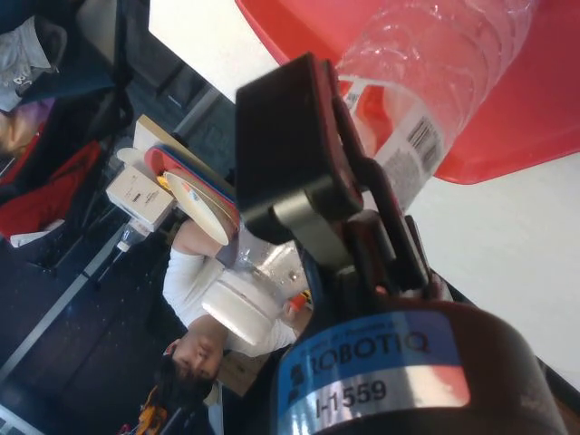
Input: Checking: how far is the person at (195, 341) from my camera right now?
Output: It's about 188 cm away.
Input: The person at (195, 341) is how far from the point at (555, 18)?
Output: Straight line: 173 cm.
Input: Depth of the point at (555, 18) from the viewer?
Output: 29 cm or so.
